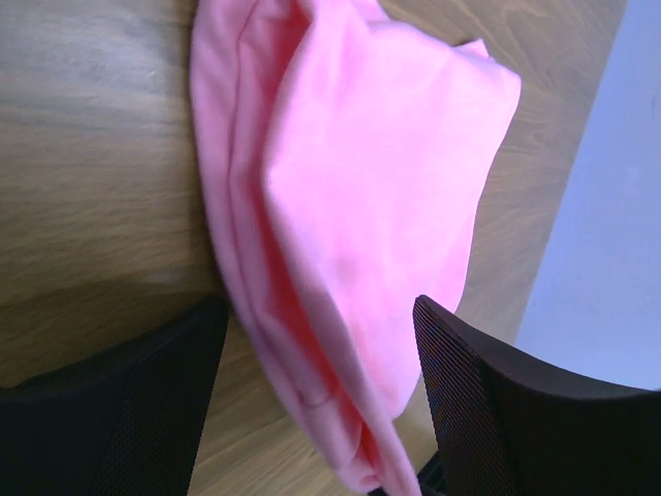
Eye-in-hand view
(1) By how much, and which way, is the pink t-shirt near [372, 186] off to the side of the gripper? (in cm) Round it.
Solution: 2 centimetres right
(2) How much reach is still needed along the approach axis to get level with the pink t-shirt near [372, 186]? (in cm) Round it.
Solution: 5 centimetres
